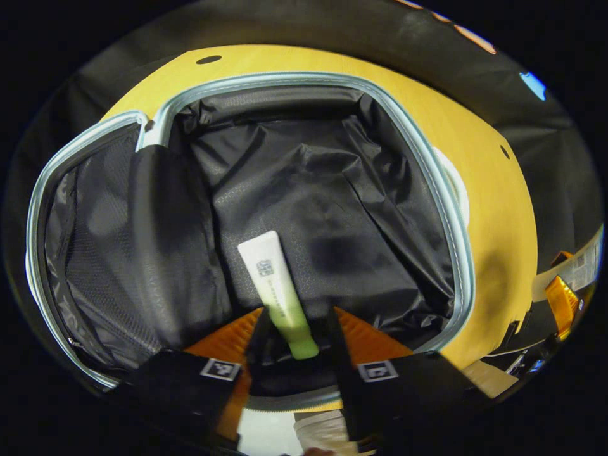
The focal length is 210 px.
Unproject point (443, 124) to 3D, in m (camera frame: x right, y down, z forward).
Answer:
(0.275, -0.233, 0.279)

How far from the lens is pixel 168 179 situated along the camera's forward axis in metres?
0.108

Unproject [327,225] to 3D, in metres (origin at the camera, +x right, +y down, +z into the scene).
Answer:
(0.021, -0.003, 0.181)

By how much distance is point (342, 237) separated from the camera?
18.1 centimetres

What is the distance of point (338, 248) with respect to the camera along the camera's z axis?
17.9 centimetres

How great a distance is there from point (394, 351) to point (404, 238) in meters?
0.131

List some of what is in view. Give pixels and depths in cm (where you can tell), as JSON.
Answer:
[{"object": "suitcase", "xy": [453, 253], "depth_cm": 14.2}, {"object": "mesh pocket", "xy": [86, 253]}]

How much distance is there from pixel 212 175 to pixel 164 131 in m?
0.067

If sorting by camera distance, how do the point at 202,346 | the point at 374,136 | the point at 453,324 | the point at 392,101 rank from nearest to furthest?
1. the point at 202,346
2. the point at 453,324
3. the point at 392,101
4. the point at 374,136

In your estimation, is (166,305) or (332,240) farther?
(332,240)

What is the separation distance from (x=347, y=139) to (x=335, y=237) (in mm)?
124

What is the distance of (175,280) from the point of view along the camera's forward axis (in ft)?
0.319

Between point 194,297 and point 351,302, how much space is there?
129mm

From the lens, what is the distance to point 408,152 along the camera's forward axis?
16.3 cm

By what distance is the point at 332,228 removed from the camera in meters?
0.181

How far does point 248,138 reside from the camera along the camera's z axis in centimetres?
18.1

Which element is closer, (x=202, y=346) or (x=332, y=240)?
(x=202, y=346)

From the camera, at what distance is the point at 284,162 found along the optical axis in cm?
18.2
